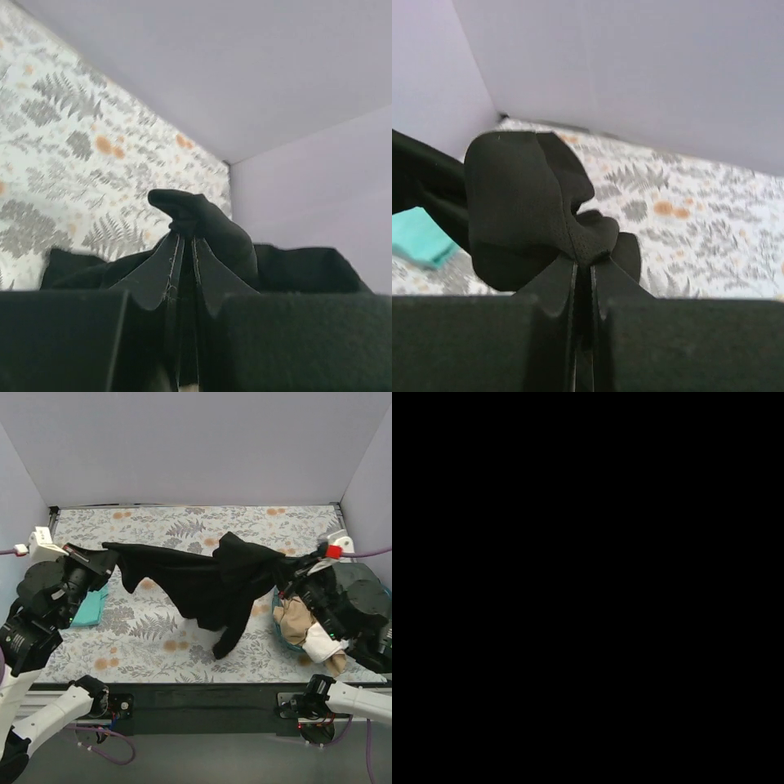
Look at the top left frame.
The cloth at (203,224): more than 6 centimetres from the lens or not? Yes
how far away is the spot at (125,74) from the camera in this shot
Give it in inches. 30.3
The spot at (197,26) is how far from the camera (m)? 0.663
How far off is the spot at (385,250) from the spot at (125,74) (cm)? 75.8
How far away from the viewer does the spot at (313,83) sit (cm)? 81.2
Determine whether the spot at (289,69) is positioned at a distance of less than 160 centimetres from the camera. Yes
